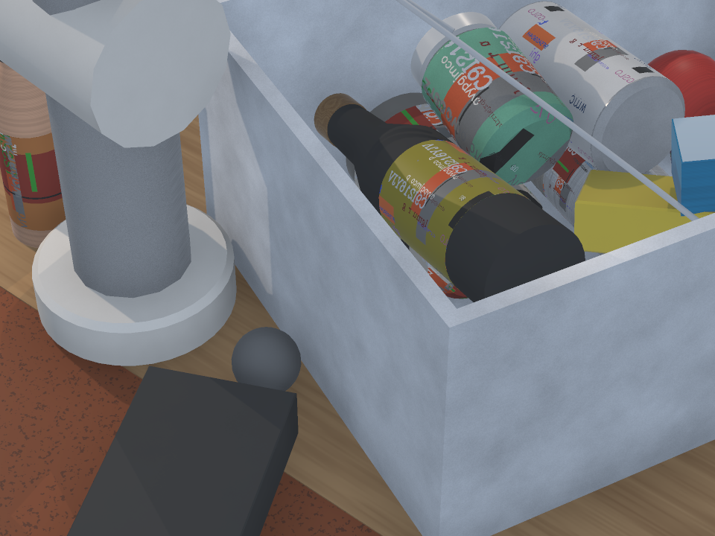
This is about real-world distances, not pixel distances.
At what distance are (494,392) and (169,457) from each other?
0.610ft

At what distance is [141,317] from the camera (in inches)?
37.28

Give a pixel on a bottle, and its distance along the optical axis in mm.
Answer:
[447,202], 859 mm

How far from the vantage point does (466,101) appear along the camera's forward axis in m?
0.921

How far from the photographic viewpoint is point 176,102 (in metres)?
0.868

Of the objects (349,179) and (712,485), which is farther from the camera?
(712,485)

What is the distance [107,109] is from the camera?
0.834 meters

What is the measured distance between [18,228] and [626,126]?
0.385 meters

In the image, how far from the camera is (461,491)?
835 mm

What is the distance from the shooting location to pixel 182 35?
0.846 m

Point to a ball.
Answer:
(267, 359)

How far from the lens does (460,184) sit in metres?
0.864

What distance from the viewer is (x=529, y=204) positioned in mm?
845

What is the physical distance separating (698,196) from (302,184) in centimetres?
21.5

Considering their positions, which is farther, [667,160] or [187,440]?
[667,160]

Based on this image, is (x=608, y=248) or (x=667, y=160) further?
(x=667, y=160)

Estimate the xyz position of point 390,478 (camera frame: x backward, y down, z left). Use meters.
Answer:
(-0.891, 0.114, -0.018)

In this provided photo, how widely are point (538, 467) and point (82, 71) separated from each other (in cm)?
30.8

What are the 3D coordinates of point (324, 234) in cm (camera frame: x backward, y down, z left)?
(-86.2, -1.7, 1.7)
